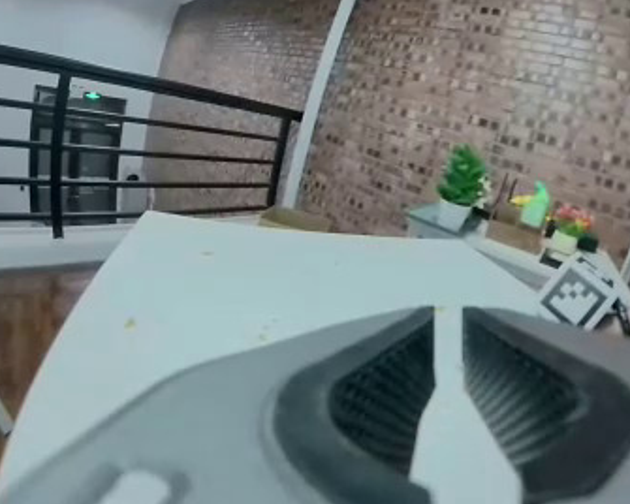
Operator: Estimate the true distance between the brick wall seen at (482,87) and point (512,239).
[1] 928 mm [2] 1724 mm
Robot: [1]
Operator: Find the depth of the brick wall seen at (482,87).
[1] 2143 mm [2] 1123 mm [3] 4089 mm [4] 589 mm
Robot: [2]
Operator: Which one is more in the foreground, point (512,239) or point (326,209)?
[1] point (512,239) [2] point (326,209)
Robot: [1]
